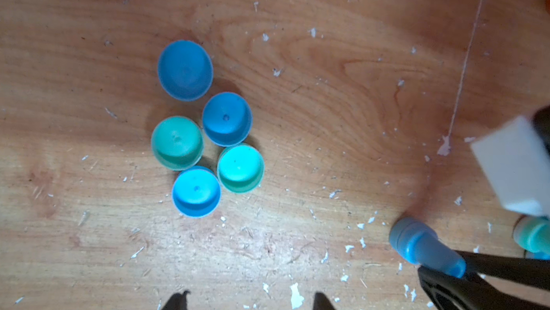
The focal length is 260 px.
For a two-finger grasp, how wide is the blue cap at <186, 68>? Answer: 2.6 cm
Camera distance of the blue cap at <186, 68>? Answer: 13.0 cm
